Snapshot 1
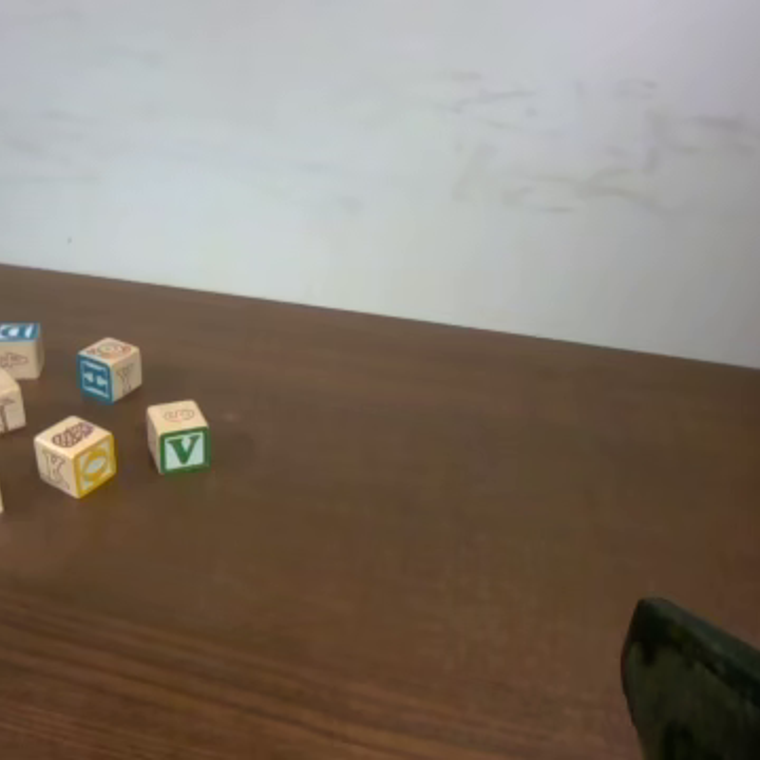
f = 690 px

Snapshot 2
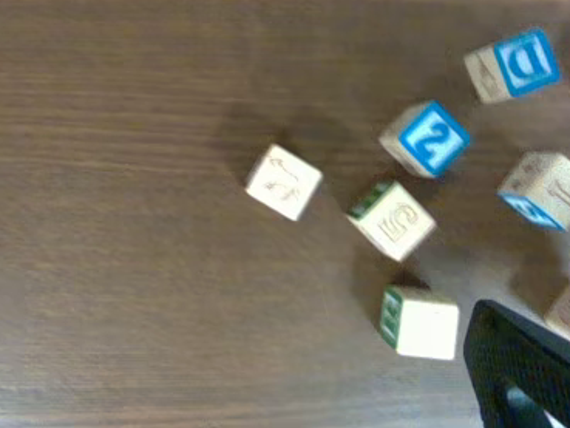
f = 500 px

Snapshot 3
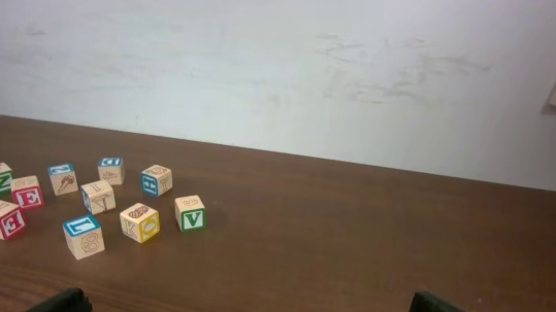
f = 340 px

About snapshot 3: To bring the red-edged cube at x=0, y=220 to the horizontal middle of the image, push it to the right.
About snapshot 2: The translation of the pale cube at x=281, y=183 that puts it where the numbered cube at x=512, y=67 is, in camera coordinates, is 12.4 centimeters right, 6.2 centimeters up and 0.0 centimeters forward.
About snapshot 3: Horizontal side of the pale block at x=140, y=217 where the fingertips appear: right
